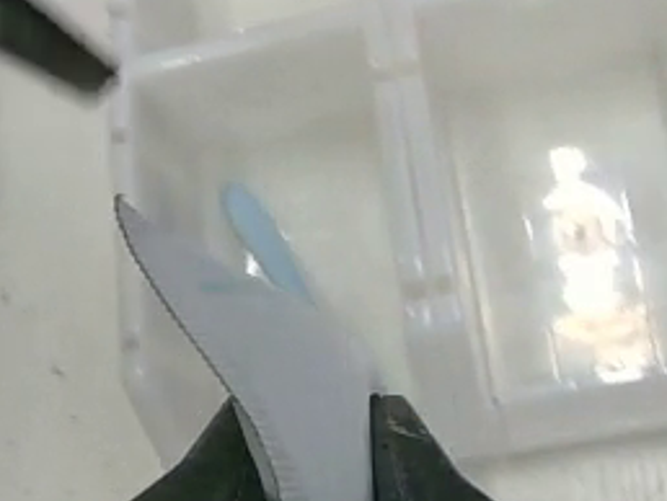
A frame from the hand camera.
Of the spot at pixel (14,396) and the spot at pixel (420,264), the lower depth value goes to the spot at pixel (420,264).
